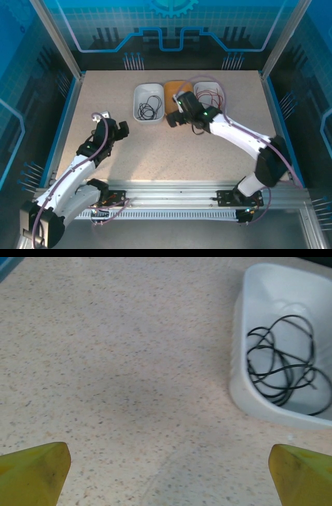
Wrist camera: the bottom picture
Q: What distance separates point (311, 471) from the camera? Reply in plain English.
A: I'd estimate 6.7 centimetres.
Q: Determine whether point (154, 386) is located at a distance greater than 20 centimetres from the camera. Reply YES or NO.
A: YES
Q: Estimate how far from the lens point (227, 293) is. Reply in plain English.
A: 36.2 centimetres from the camera.
